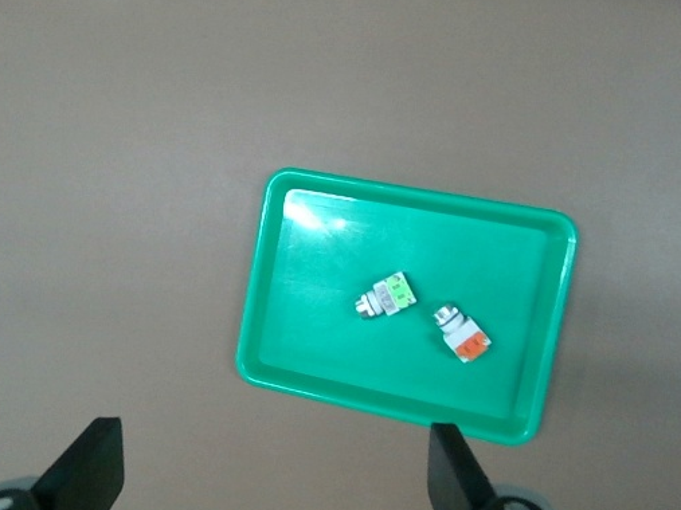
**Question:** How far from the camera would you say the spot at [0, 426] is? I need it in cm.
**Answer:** 66.0 cm

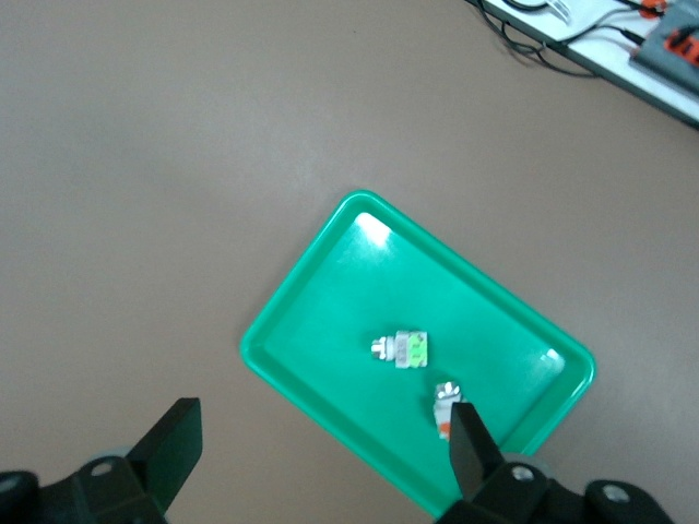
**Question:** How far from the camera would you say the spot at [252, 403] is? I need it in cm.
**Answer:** 52.4 cm

